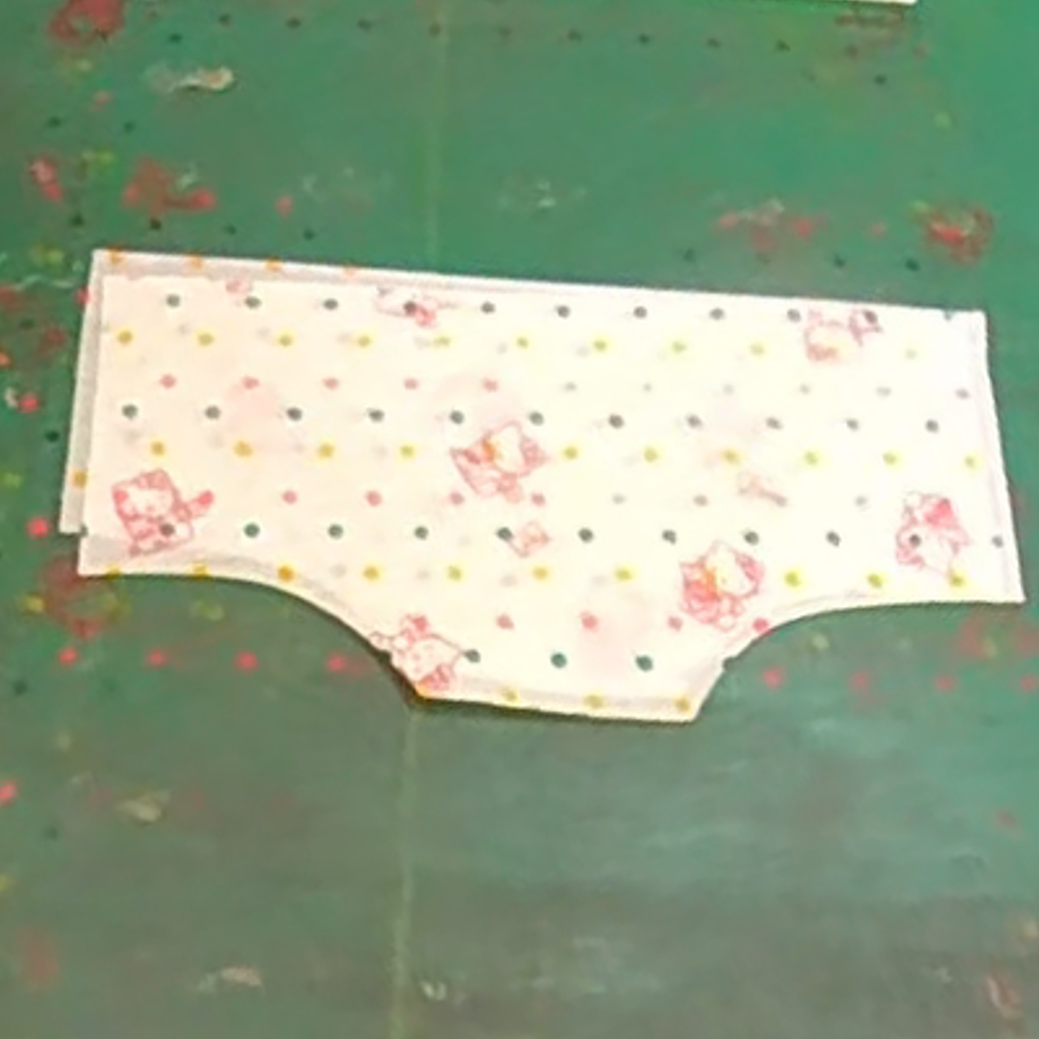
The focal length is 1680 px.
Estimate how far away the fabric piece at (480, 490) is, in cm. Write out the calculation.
Edges: (64, 465), (1016, 532)
Actual span ~ 33.5 cm
Apparent span = sqrt((1016 - 64)**2 + (532 - 465)**2) = 954 px
Depth = focal length * actual span / apparent span = 1680 * 33.5 / 954 = 59.0 cm
